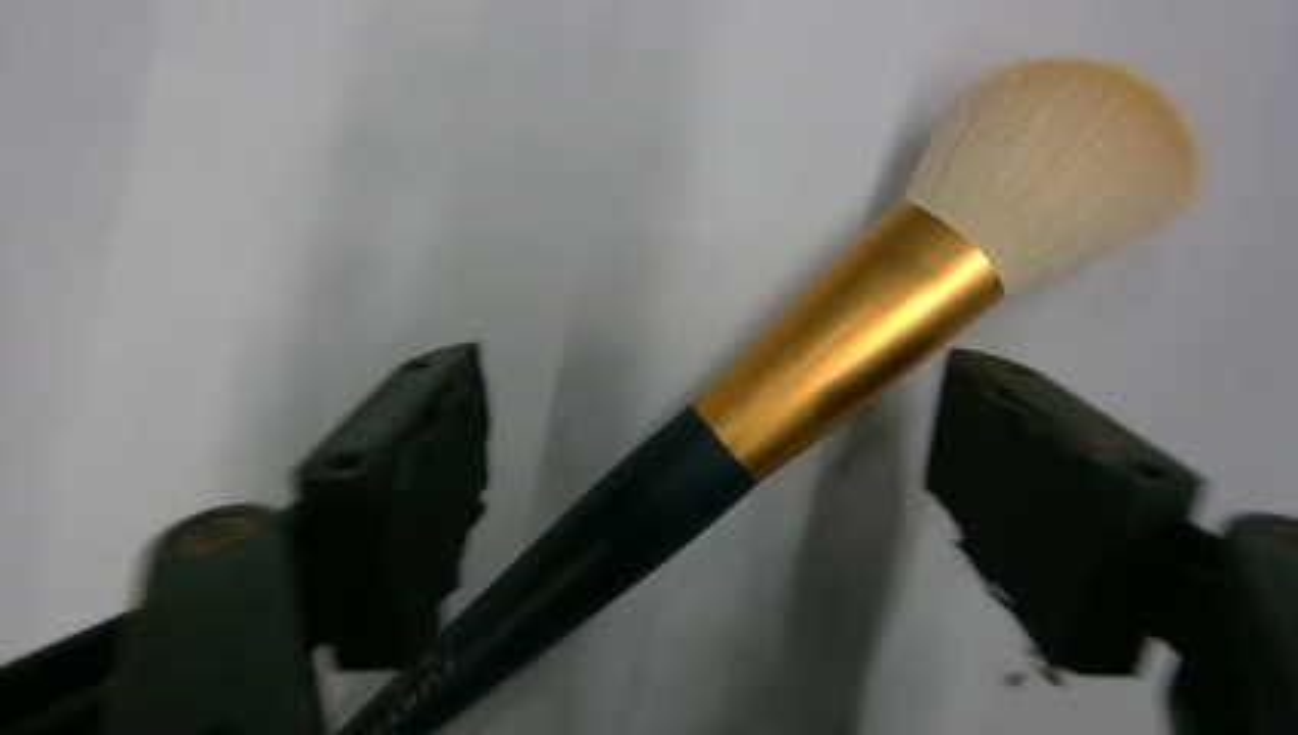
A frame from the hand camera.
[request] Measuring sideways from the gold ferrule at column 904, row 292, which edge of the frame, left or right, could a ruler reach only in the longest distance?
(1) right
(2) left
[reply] (2)
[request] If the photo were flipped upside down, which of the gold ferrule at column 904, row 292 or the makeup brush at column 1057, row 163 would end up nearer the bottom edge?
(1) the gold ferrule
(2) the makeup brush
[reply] (2)
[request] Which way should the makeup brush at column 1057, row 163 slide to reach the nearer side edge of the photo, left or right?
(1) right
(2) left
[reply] (1)
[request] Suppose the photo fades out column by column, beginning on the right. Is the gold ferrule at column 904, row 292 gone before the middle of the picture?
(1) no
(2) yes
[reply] (2)
